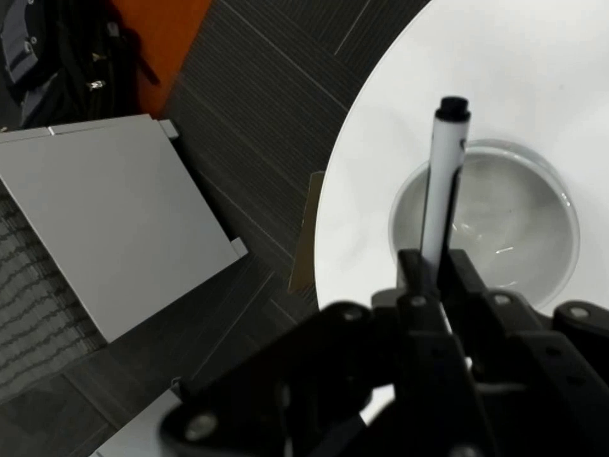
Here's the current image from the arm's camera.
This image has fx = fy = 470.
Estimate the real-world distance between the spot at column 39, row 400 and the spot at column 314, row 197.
183 cm
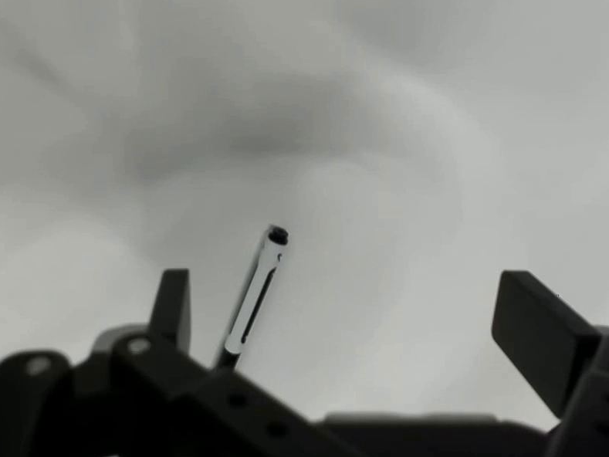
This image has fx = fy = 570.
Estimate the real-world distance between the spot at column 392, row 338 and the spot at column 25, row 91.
23 cm
